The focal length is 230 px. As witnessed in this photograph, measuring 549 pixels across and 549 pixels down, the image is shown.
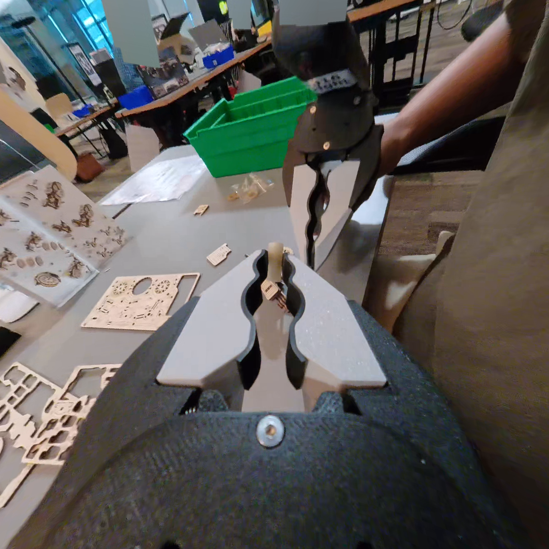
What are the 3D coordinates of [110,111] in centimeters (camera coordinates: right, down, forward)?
(-246.4, -244.6, 346.0)

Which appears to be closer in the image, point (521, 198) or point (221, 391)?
point (221, 391)

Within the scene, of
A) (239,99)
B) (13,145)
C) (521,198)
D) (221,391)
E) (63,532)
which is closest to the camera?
(63,532)

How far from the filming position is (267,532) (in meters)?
0.038

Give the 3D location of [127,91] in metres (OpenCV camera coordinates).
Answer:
(-1.426, -1.781, 2.237)

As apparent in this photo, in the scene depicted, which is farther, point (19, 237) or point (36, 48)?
point (36, 48)

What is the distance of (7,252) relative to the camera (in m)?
0.327

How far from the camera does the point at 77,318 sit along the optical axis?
344mm

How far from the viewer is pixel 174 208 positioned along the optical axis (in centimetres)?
49.4

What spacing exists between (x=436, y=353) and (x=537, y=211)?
95mm

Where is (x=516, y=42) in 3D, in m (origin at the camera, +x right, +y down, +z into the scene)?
(0.210, -0.202, 0.200)

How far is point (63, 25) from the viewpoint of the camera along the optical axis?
467.1 cm

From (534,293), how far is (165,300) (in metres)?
0.340

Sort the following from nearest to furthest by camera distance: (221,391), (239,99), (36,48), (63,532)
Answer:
(63,532)
(221,391)
(239,99)
(36,48)

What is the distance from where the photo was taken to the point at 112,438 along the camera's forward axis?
5.2 centimetres

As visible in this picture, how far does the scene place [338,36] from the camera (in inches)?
5.41

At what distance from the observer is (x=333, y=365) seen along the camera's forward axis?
6.8cm

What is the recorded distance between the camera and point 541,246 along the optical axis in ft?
0.353

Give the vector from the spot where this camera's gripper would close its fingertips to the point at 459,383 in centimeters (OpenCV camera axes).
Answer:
(10.2, 7.5, -2.5)

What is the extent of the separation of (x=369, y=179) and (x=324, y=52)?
91 mm

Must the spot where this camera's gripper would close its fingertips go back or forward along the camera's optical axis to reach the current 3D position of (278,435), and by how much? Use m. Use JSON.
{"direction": "back", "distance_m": 0.101}

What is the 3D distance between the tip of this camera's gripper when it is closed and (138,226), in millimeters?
446

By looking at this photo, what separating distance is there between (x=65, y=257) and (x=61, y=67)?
697.2 cm

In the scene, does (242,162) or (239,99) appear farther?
(239,99)

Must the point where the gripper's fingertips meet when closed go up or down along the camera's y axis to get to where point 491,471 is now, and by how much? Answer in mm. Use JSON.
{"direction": "down", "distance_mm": 103}

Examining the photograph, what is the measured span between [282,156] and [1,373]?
0.553 meters

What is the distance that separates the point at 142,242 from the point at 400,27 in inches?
234.67
